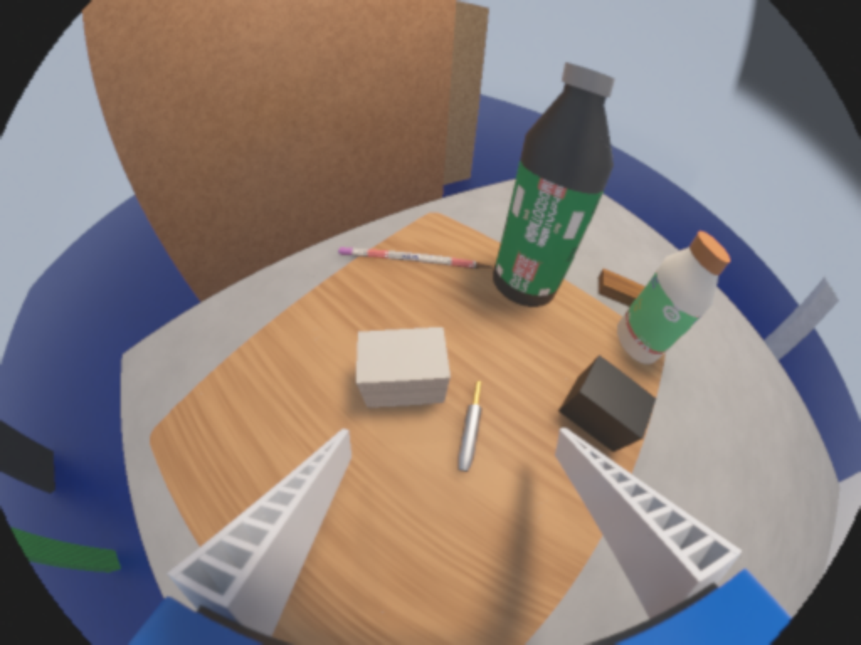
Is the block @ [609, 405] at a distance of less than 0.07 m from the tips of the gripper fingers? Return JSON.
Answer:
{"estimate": false}
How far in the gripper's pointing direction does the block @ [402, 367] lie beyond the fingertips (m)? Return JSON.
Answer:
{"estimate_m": 0.021}
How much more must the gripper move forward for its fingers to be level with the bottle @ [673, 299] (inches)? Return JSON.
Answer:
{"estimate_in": 1.1}
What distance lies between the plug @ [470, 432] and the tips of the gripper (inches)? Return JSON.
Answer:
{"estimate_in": 1.1}
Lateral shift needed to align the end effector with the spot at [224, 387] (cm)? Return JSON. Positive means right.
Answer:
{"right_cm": -16.3}
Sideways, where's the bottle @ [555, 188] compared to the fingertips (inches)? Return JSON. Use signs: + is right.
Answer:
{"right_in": 2.3}
